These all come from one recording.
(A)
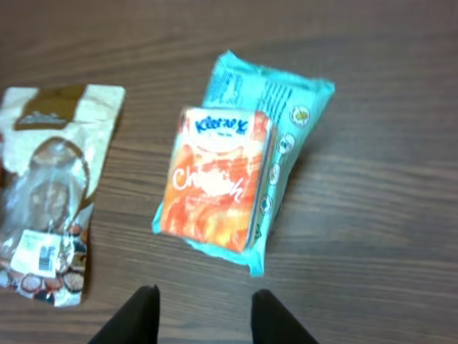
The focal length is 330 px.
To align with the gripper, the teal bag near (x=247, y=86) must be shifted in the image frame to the left.
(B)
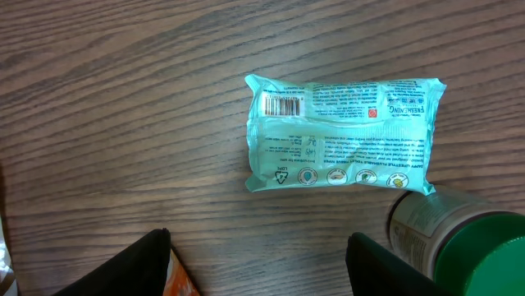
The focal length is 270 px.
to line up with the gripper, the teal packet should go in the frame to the left.
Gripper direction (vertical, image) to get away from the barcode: down.
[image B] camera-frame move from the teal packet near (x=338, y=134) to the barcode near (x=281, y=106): 37mm left, 20mm up and 6mm forward
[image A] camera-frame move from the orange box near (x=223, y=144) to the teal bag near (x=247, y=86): 16mm right, 39mm up and 25mm forward
